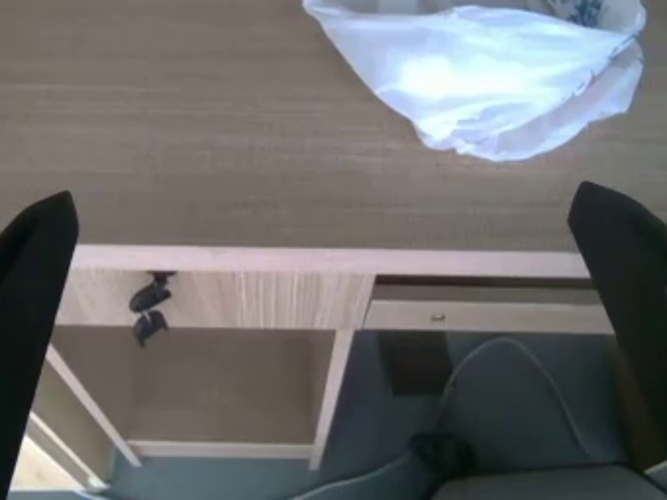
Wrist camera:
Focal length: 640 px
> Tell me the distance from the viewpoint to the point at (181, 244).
372 mm
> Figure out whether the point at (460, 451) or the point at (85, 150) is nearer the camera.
the point at (85, 150)
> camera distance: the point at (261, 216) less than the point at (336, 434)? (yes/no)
yes
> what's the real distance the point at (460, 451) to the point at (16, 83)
837 mm
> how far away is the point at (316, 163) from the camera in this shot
414 mm
